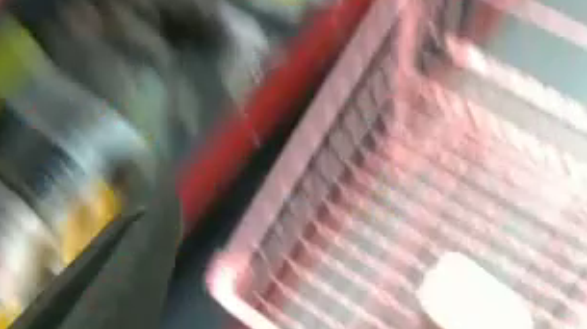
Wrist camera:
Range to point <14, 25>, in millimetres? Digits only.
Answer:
873
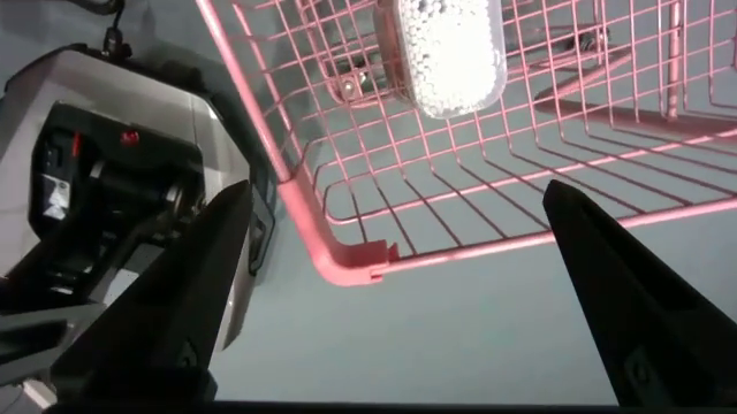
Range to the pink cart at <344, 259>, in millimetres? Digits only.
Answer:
238
